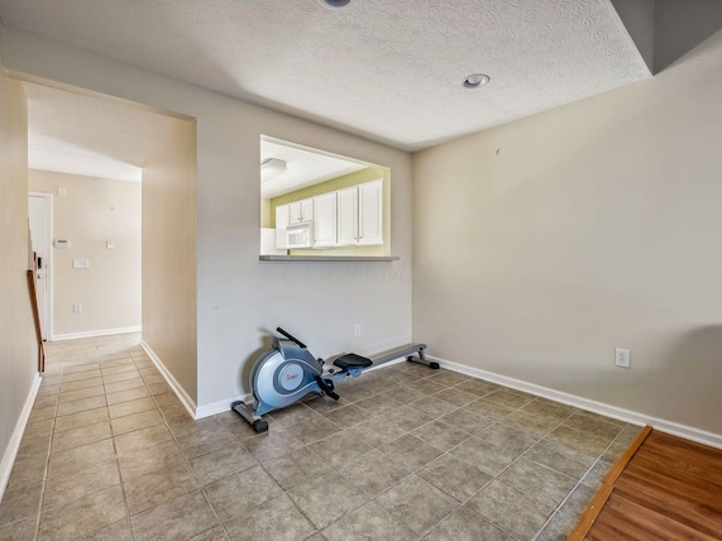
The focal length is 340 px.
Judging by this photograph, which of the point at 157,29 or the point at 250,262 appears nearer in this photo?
the point at 157,29

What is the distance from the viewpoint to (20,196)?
261 centimetres

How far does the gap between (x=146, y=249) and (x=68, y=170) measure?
1.83 m

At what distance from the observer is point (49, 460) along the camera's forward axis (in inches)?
76.5

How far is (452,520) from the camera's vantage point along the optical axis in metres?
1.51

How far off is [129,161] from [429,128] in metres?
3.53

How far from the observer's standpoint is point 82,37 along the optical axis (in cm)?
188

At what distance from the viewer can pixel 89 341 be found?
4651 millimetres

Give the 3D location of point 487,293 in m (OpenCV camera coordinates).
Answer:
(1.19, 0.22, 3.22)

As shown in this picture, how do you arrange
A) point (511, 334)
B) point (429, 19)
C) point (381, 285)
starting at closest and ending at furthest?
point (429, 19) → point (511, 334) → point (381, 285)

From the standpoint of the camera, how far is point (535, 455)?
78.6 inches

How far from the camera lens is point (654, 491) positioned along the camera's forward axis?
168 cm

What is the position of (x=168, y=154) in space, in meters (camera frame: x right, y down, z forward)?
(-1.72, -1.04, 3.06)

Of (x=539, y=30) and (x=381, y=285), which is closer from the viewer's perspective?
(x=539, y=30)

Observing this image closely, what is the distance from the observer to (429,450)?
206 centimetres

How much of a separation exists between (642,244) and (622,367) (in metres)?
0.87

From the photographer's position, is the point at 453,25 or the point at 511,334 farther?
the point at 511,334

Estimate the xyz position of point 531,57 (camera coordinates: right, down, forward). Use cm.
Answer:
(101, -127, 203)

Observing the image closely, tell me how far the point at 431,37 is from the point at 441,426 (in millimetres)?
2400

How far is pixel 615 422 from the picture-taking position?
93.0 inches

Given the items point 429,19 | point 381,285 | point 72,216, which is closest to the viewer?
point 429,19

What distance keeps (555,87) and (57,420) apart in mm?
4222

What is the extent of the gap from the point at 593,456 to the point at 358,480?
54.0 inches
